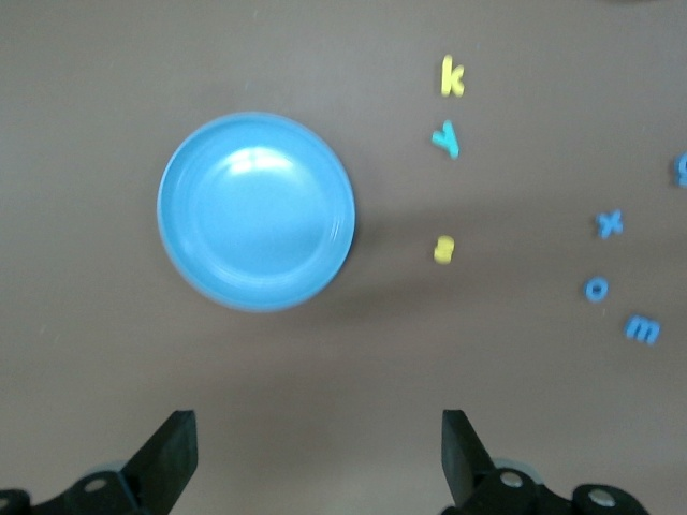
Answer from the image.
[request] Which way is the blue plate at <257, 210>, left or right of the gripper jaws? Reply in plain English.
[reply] To line up with the blue plate at <257, 210>, the gripper must shift left.
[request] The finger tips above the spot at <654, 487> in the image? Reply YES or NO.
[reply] YES.
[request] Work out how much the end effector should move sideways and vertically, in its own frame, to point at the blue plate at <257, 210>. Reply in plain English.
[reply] The alignment correction needed for the blue plate at <257, 210> in the end effector's frame is 8.4cm to the left and 9.2cm up.
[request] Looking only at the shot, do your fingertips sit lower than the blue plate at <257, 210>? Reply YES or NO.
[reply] YES.
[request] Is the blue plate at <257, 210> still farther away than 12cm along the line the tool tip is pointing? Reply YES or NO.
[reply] YES
